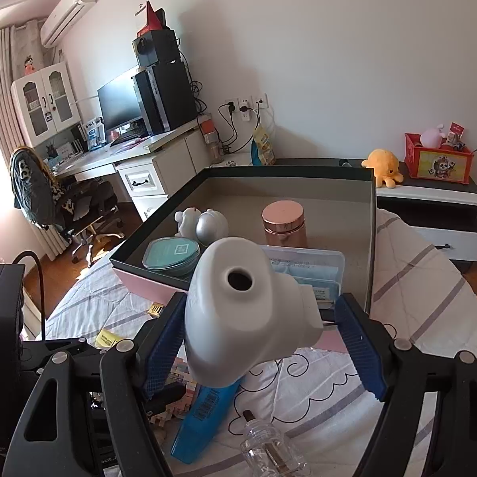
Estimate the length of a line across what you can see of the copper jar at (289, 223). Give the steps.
Actual span ≈ 4.3 cm
Opposite edges: (264, 227), (304, 222)
Span in pixels = √((304 − 264)² + (227 − 222)²) = 40 px
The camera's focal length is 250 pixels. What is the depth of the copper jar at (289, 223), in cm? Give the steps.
Distance = focal length × actual span / span in pixels = 250 × 4.3 / 40 = 26.9 cm
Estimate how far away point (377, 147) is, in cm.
115.4
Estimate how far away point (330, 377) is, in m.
0.17
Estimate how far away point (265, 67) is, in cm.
108.2
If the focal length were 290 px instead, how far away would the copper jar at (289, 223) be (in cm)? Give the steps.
Distance = focal length × actual span / span in pixels = 290 × 4.3 / 40 = 31.2 cm
